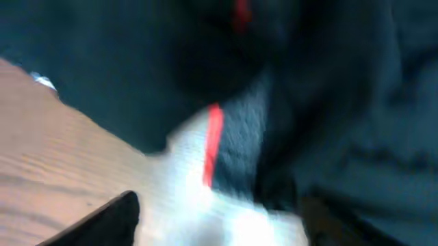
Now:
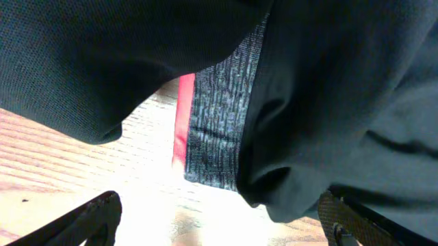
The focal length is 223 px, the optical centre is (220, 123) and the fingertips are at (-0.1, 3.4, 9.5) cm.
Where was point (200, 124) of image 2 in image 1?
[226, 148]
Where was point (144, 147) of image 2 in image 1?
[182, 166]
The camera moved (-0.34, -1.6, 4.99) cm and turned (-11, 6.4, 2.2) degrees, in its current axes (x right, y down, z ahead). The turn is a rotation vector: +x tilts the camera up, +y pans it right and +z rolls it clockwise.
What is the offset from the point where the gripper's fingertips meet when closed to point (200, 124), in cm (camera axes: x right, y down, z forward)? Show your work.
Match in image 1: (226, 148)
Lens distortion: small
Without the rotation = (226, 148) rotated by (11, -6.4, -2.2) degrees = (201, 105)
Parallax in y = 105 − 124 = -19 px
Pixels from centre = 105 − 123 = -18 px
Depth = (focal length × move down − pixels from centre × move ahead) ÷ parallax = (223 × (-1.6) − (-18) × 4.99) ÷ (-19) = (-356.8 − (-89.82)) ÷ (-19) = -266.98 ÷ (-19) = 14.1 cm
Right of the camera = (x − centre x) × depth ÷ focal length = (200 − 220) × 14.1 ÷ 223 = -1.3 cm
Down from the camera = (y − centre y) × depth ÷ focal length = (124 − 123) × 14.1 ÷ 223 = 0.1 cm
From the fingertips = (right, down, depth) − fingertips = (-1.3, 0.1, 14.1) − (-0.1, 3.4, 9.5) = (-1.2, -3.3, 4.6) cm
Between the fingers? no
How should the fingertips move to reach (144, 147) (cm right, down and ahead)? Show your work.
Match in image 1: (182, 166)
Lens distortion: small
Without the rotation = (182, 166) rotated by (11, -6.4, -2.2) degrees = (158, 125)
Parallax in y = 125 − 147 = -22 px
Pixels from centre = 125 − 123 = 2 px
Depth = (focal length × move down − pixels from centre × move ahead) ÷ parallax = (223 × (-1.6) − 2 × 4.99) ÷ (-22) = (-356.8 − 9.98) ÷ (-22) = -366.78 ÷ (-22) = 16.7 cm
Right of the camera = (x − centre x) × depth ÷ focal length = (144 − 220) × 16.7 ÷ 223 = -5.7 cm
Down from the camera = (y − centre y) × depth ÷ focal length = (147 − 123) × 16.7 ÷ 223 = 1.8 cm
From the fingertips = (right, down, depth) − fingertips = (-5.7, 1.8, 16.7) − (-0.1, 3.4, 9.5) = (-5.6, -1.6, 7.2) cm
Between the fingers? no
